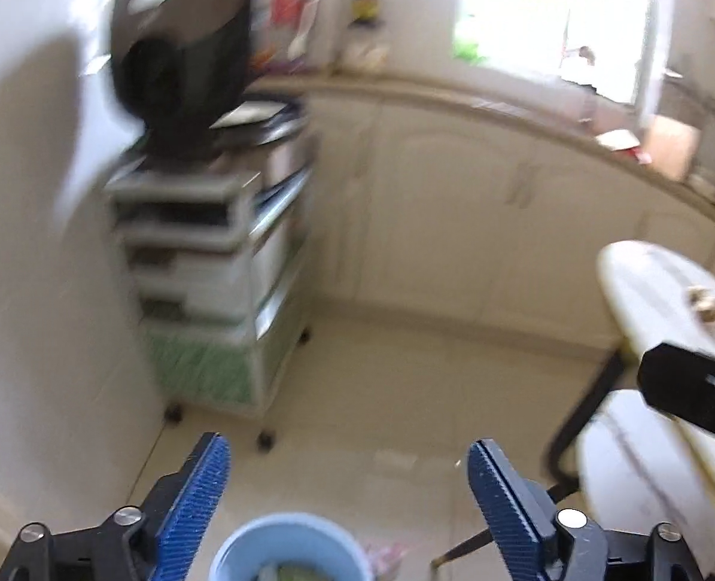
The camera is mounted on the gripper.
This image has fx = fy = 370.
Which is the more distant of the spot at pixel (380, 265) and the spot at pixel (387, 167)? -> My answer is the spot at pixel (380, 265).
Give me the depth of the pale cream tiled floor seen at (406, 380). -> About 117cm.
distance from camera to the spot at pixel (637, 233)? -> I'd estimate 97cm.
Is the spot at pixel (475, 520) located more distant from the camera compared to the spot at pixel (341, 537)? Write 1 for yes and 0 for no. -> 1
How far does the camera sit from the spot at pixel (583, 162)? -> It's 91cm away.
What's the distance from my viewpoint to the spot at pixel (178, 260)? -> I'd estimate 70cm.
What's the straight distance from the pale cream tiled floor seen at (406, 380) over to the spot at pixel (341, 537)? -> Best guess: 68cm.
